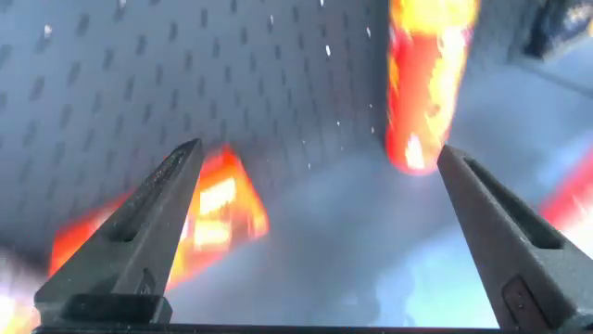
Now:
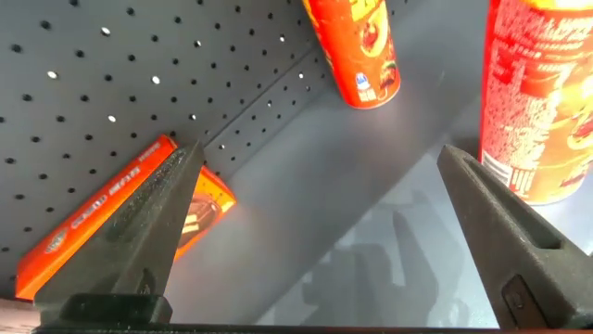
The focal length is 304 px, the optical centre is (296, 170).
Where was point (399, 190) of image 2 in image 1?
[432, 253]
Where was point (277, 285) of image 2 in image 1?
[301, 315]
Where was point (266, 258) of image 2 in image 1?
[293, 286]
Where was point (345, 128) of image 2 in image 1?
[385, 180]
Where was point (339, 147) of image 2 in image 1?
[378, 196]
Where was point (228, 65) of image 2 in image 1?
[302, 98]
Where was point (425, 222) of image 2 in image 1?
[453, 289]
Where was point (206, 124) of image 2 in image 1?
[264, 145]
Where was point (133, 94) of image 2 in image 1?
[217, 104]
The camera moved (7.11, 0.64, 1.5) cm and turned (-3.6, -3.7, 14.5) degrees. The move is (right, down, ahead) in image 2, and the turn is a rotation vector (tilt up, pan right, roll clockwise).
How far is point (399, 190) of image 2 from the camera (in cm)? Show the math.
In image 1: (432, 253)
Lens distortion: small
Without the rotation = (432, 253) rotated by (3.6, 3.7, -14.5) degrees = (469, 196)
Parallax in x = 469 - 399 = 70 px
Pixels from centre = 469 - 296 = 173 px
Depth = (focal length * move right - pixels from centre * move ahead) / parallax = (304 * 7.11 - 173 * 1.5) / 70 = (2161.44 - 259.5) / 70 = 1901.94 / 70 = 27.2 cm
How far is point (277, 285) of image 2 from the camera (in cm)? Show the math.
In image 1: (301, 315)
Lens distortion: small
Without the rotation = (301, 315) rotated by (3.6, 3.7, -14.5) degrees = (353, 285)
Parallax in x = 353 - 277 = 76 px
Pixels from centre = 353 - 296 = 57 px
Depth = (focal length * move right - pixels from centre * move ahead) / parallax = (304 * 7.11 - 57 * 1.5) / 76 = (2161.44 - 85.5) / 76 = 2075.94 / 76 = 27.3 cm
